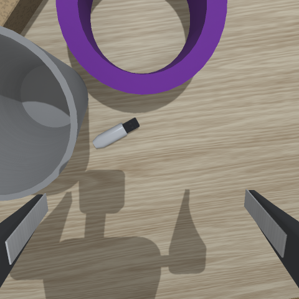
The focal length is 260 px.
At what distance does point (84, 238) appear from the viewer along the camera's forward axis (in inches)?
9.94

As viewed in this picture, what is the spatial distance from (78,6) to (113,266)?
228mm

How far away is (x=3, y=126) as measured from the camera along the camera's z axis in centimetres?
17.9

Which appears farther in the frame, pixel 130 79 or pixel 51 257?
pixel 51 257

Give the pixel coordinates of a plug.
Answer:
(115, 133)

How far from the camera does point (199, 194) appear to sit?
24.6cm

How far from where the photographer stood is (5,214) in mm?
241

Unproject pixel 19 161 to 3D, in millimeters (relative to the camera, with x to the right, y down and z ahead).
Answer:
(-78, 7, 157)

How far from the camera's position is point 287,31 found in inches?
8.24

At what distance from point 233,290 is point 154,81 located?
241 mm

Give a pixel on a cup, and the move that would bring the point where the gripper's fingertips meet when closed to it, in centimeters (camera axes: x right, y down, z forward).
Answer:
(9, 113), offset (-10.0, -5.0, 6.4)

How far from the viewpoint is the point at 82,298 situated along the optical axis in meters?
0.273

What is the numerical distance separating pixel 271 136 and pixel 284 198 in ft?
0.212

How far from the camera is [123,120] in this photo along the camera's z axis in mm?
222

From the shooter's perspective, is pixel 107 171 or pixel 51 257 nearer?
pixel 107 171

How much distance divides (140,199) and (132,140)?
0.057 m

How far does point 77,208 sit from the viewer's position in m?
0.243

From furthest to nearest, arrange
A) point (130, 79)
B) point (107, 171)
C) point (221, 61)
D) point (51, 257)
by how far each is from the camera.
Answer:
point (51, 257)
point (107, 171)
point (221, 61)
point (130, 79)

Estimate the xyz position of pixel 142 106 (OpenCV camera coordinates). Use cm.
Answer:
(-0.6, -3.6, 22.0)
